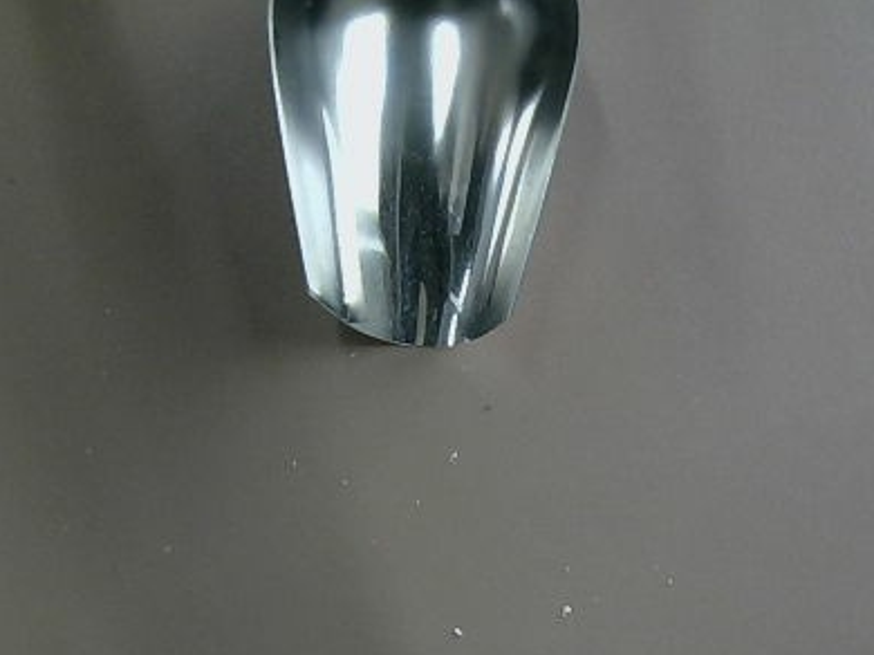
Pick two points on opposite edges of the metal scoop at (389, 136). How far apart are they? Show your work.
Actual size ≈ 9.1 cm
Opposite edges: (281, 136), (561, 136)
Apparent size = 561 - 281 = 280 px
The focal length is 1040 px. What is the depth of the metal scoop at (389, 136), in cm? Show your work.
Depth = focal length * actual size / apparent size = 1040 * 9.1 / 280 = 33.8 cm
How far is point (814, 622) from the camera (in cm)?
36.9
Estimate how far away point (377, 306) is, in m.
0.348
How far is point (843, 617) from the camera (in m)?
0.369
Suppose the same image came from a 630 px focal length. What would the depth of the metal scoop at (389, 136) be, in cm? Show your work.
Depth = focal length * actual size / apparent size = 630 * 9.1 / 280 = 20.5 cm
